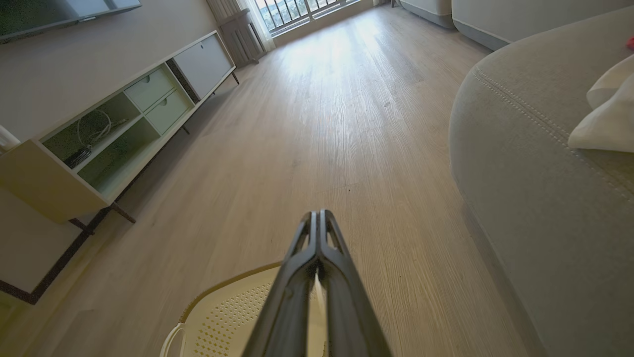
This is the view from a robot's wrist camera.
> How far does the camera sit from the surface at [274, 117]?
1.51 meters.
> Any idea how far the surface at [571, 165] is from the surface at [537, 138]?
0.05 meters.
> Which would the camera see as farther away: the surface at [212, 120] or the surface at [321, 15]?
The surface at [321, 15].
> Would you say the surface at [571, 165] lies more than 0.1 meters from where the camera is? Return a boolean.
True
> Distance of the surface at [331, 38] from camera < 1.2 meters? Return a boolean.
False
